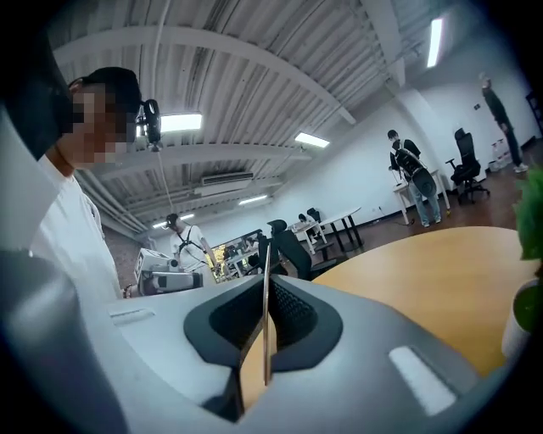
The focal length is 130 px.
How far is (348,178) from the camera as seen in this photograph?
344.0 cm

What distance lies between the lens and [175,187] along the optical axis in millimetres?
2858

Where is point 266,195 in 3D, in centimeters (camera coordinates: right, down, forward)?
(-19.1, -83.4, 519.4)

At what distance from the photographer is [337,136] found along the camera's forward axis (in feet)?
10.751

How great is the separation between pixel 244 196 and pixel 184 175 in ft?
8.578

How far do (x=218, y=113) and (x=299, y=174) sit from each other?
3.640 meters

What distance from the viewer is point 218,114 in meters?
1.650

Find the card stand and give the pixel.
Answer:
(265, 339)

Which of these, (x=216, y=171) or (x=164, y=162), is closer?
(x=164, y=162)

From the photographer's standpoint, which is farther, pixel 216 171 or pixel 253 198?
pixel 253 198

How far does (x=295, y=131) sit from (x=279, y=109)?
101.7cm

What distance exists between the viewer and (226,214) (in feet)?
16.922

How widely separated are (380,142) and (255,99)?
10.498 feet

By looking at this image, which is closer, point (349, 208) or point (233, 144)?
point (233, 144)

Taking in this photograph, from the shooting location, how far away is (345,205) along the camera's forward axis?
371.6 cm

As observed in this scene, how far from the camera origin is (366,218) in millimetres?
3319

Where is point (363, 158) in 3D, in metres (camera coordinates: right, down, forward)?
(2.559, -1.605, 2.936)

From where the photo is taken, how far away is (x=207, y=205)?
479.9 cm
